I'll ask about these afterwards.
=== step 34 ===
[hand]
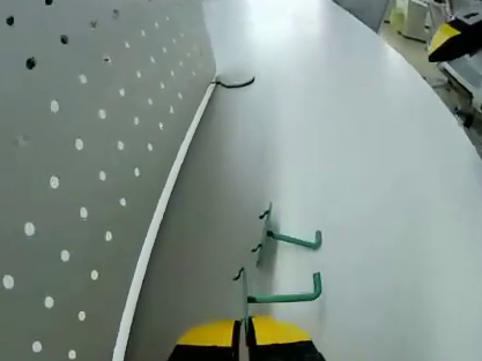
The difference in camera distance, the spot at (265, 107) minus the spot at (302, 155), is 6.0 cm.
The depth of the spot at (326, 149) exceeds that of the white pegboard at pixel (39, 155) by 14.0 cm.
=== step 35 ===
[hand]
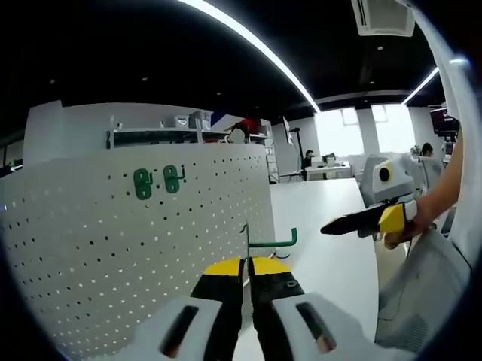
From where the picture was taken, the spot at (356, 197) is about 89.6 cm away.
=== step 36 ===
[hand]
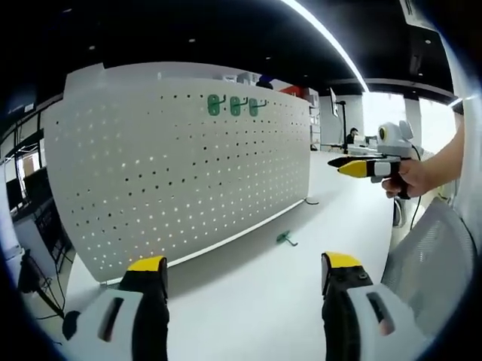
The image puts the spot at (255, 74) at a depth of 281.5 cm.
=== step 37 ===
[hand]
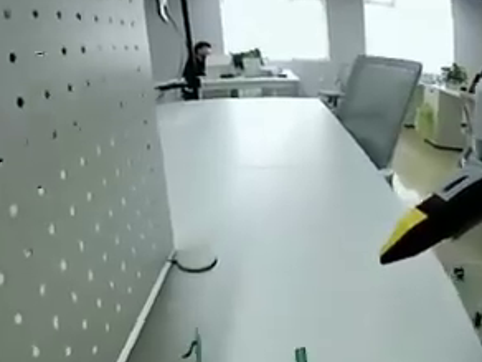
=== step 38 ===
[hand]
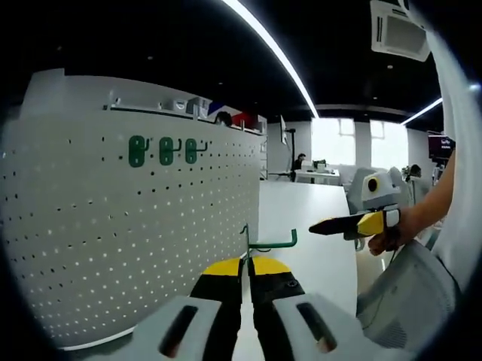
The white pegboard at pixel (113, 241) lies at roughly 15.7 cm from the camera.
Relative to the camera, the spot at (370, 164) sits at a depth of 420.5 cm.
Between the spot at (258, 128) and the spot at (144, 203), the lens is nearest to the spot at (144, 203).
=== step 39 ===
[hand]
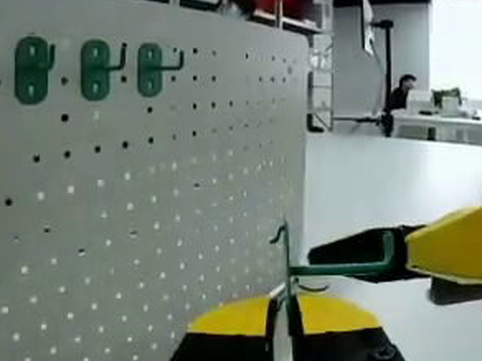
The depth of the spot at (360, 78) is 506.3 cm.
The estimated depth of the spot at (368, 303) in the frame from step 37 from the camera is 33.9 cm.
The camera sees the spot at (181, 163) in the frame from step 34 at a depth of 23.2 cm.
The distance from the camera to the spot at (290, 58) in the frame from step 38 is 222.2 cm.
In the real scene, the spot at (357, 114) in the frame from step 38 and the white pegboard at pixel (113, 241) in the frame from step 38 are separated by 631.1 cm, point to point.
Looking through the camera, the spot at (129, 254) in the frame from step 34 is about 15.2 cm away.
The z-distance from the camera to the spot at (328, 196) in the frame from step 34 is 18.7 cm.
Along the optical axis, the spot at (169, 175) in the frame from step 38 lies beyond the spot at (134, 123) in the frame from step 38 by 6.4 cm.
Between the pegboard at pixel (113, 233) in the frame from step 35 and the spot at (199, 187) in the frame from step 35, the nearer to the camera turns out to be the pegboard at pixel (113, 233) in the frame from step 35.
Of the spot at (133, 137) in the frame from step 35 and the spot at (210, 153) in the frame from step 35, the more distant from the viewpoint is the spot at (133, 137) in the frame from step 35.
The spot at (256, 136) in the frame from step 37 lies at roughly 102.2 cm from the camera.
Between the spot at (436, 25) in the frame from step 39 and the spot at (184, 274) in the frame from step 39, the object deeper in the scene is the spot at (436, 25) in the frame from step 39.
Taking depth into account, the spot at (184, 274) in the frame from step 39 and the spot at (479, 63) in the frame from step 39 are 576.3 cm apart.
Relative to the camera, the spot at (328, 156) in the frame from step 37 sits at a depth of 83.3 cm.
